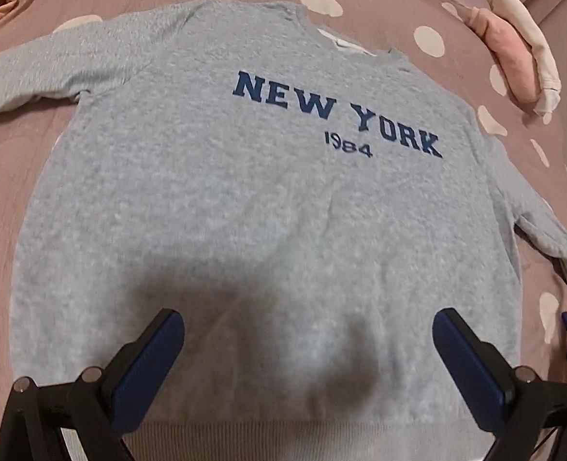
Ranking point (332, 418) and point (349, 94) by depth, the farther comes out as point (349, 94).
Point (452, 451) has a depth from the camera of 0.160 meters.
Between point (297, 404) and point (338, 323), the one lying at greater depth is point (338, 323).
